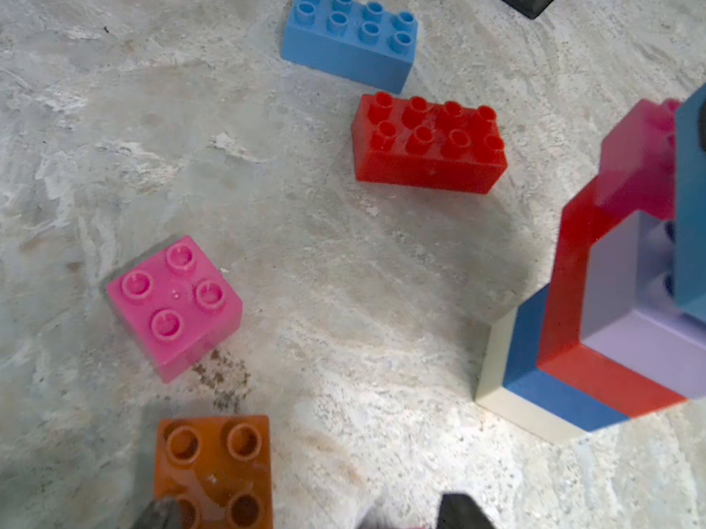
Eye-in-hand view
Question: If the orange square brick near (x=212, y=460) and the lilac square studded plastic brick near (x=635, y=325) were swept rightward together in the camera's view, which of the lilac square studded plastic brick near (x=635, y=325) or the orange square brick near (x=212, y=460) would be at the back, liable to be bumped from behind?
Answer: The orange square brick.

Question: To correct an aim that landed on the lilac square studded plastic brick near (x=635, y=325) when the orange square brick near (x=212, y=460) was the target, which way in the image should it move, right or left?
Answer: Left.

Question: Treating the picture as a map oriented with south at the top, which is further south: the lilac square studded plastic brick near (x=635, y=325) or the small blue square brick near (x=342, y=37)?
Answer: The small blue square brick.

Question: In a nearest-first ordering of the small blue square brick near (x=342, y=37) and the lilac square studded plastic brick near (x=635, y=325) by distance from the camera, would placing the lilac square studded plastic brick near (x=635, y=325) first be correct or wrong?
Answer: Correct.

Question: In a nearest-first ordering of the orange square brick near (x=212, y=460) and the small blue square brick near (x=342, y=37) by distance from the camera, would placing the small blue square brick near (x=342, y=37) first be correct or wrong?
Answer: Wrong.

